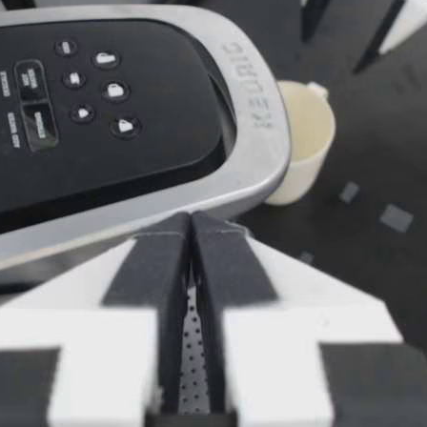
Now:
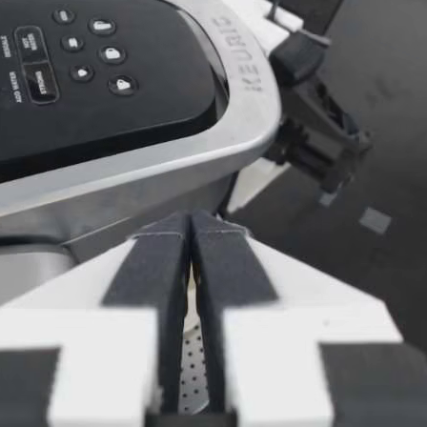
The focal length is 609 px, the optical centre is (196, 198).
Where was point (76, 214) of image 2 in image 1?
[76, 262]
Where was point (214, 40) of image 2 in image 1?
[223, 70]
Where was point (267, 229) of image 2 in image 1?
[285, 224]
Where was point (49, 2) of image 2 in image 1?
[50, 30]
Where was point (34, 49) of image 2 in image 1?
[34, 86]
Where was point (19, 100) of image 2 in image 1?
[17, 145]
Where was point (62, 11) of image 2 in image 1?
[64, 42]
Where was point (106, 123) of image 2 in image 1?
[106, 170]
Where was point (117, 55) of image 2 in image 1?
[120, 92]
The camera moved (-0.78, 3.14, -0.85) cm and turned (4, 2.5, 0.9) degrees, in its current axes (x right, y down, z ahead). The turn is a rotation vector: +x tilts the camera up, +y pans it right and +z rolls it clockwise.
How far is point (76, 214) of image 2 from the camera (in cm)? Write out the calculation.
Match in image 1: (76, 262)
Lens distortion: small
Corrected for the turn = (76, 262) rotated by (-4, -2.5, -0.9) degrees = (48, 308)
Disparity in y = 308 − 214 = 94 px
Pixels from centre = 308 − 198 = 110 px
Depth = (focal length × move down − pixels from centre × move ahead) / disparity = (609 × 3.14 − 110 × (-0.85)) / 94 = (1912.26 − (-93.5)) / 94 = 2005.76 / 94 = 21.3 cm
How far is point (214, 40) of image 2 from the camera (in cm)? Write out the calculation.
Match in image 1: (223, 70)
Lens distortion: small
Corrected for the turn = (223, 70) rotated by (-4, -2.5, -0.9) degrees = (195, 114)
Disparity in y = 114 − 40 = 74 px
Pixels from centre = 114 − 198 = -84 px
Depth = (focal length × move down − pixels from centre × move ahead) / disparity = (609 × 3.14 − (-84) × (-0.85)) / 74 = (1912.26 − 71.4) / 74 = 1840.86 / 74 = 24.9 cm
